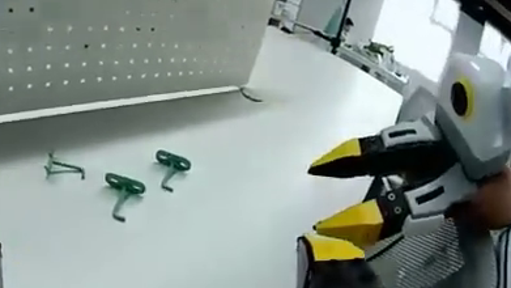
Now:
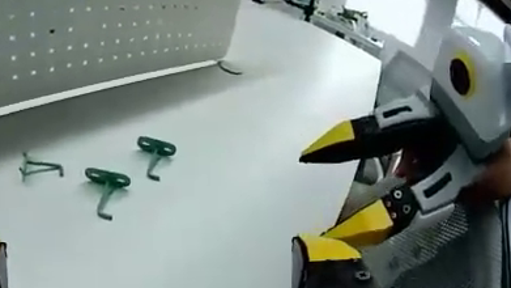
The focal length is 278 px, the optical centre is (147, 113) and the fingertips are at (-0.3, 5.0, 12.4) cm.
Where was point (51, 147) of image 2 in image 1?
[76, 151]
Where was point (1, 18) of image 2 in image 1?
[41, 29]
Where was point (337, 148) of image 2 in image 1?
[344, 163]
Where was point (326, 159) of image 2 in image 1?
[332, 173]
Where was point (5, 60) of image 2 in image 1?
[41, 68]
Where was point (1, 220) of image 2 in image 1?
[22, 212]
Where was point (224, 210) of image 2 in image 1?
[231, 224]
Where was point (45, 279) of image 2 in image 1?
[55, 269]
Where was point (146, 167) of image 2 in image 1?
[161, 178]
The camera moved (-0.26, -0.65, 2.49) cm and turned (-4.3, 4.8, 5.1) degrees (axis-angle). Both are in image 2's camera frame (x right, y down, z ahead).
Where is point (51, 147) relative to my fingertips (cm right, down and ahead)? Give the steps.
Same point in image 1: (76, 151)
Lens distortion: small
Corrected for the turn = (76, 151) rotated by (4.3, -4.8, -5.1) degrees = (54, 138)
Parallax in y = 138 - 147 = -9 px, too small to triangulate
Depth: about 29.8 cm
Right of the camera: about -10.8 cm
Down from the camera: about 3.8 cm
From the fingertips = (right, down, depth) - fingertips = (-10.8, 3.8, 29.8) - (-0.3, 5.0, 12.4) = (-10.5, -1.2, 17.4) cm
Between the fingers? no
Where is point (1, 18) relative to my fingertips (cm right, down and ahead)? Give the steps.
Same point in image 1: (41, 29)
Lens distortion: too large to triangulate
Depth: about 26.8 cm
Right of the camera: about -16.4 cm
Down from the camera: about -10.6 cm
From the fingertips = (right, down, depth) - fingertips = (-16.4, -10.6, 26.8) - (-0.3, 5.0, 12.4) = (-16.1, -15.6, 14.4) cm
Between the fingers? no
